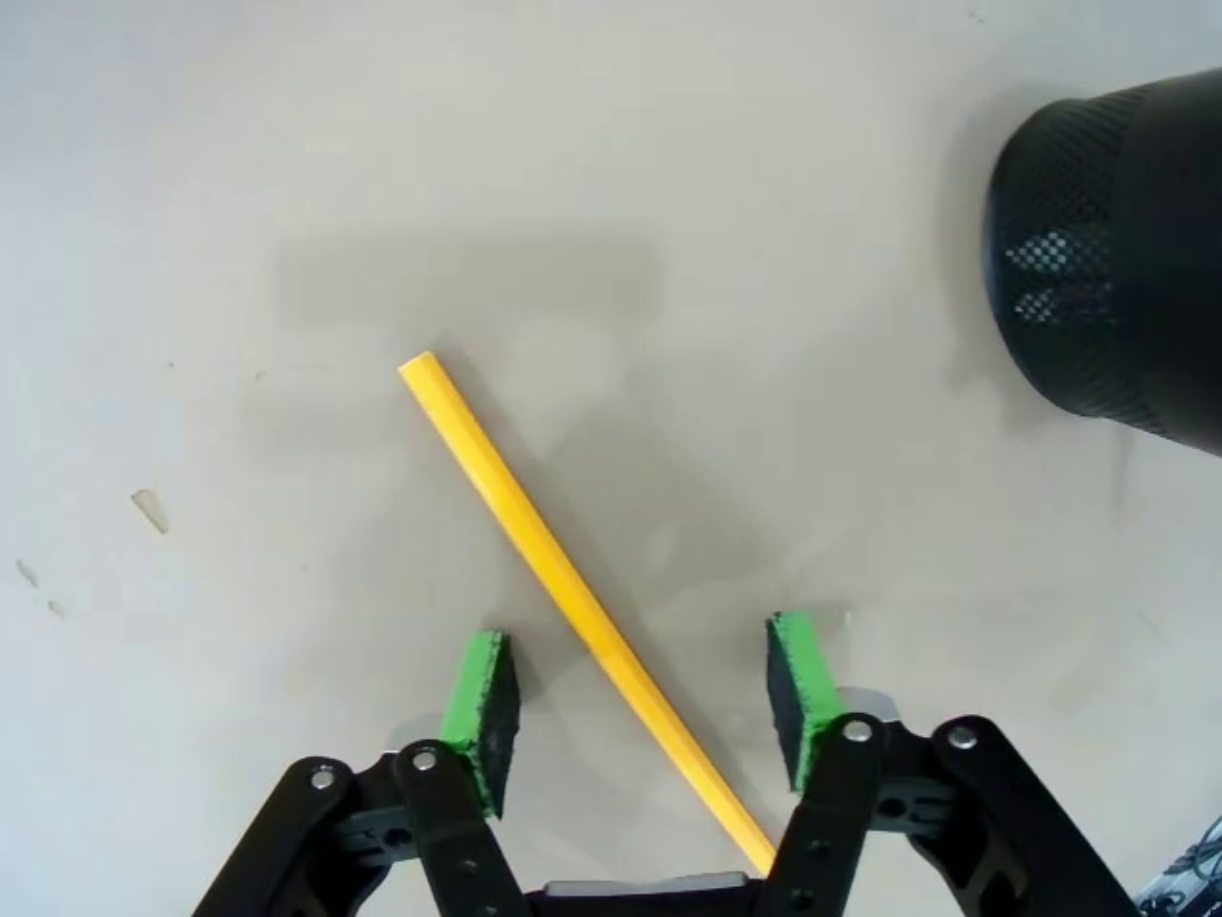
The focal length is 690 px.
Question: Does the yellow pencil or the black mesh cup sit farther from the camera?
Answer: The yellow pencil is farther.

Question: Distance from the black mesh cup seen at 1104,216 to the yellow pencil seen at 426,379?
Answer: It comes to 13.2 centimeters.

